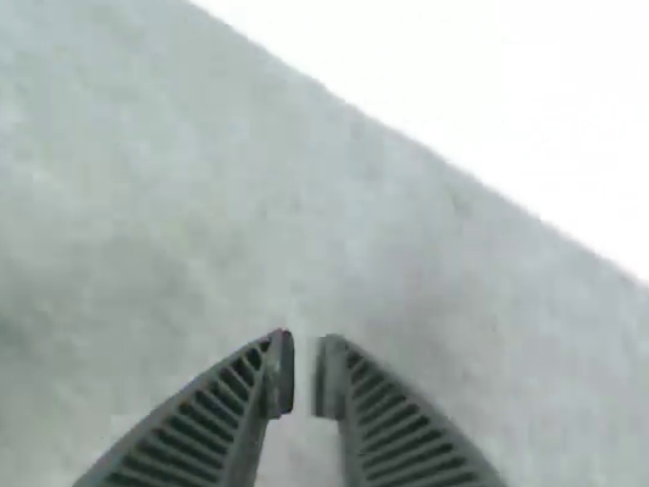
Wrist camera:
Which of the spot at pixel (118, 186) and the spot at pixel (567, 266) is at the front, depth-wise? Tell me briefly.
Should be the spot at pixel (118, 186).
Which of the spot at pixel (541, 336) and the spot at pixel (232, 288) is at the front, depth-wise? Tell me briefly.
Should be the spot at pixel (232, 288).
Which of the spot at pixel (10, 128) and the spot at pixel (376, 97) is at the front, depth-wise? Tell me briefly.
Should be the spot at pixel (10, 128).
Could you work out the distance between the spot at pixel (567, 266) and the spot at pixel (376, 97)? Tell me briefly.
About 19.8 cm, straight-line.
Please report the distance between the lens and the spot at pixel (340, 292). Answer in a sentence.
I'd estimate 36.1 cm.
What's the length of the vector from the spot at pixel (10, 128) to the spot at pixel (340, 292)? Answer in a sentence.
I get 22.2 cm.
